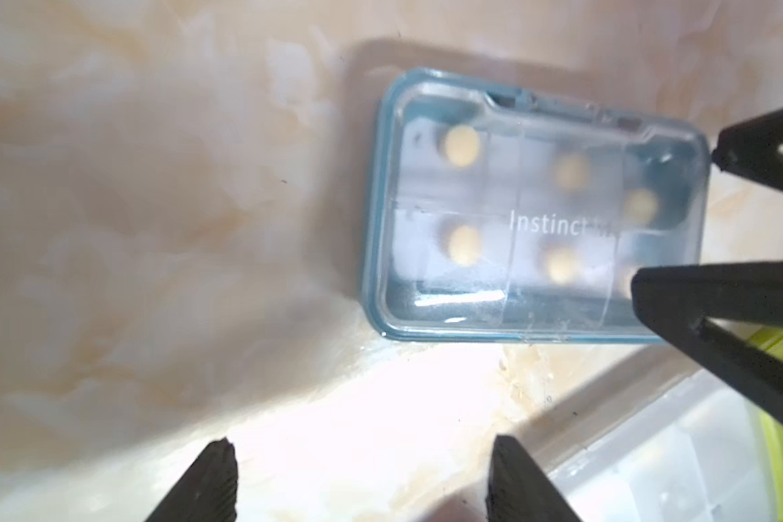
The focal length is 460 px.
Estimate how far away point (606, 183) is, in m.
0.148
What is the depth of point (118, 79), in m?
0.116
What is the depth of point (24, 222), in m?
0.112
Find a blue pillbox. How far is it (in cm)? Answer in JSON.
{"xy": [534, 213], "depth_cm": 14.3}
